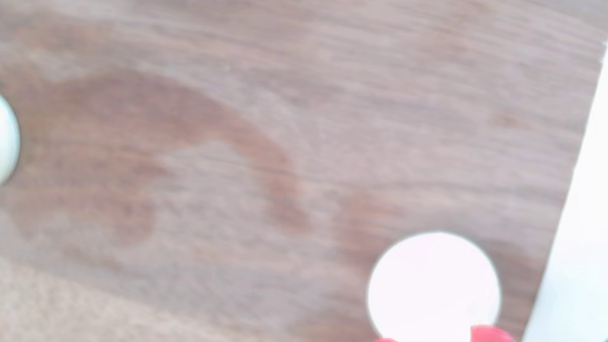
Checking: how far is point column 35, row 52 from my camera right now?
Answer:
13 cm or so.
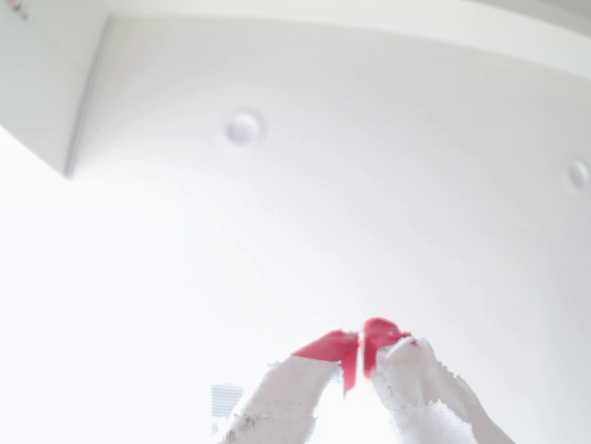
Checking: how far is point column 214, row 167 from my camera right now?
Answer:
79 cm or so.
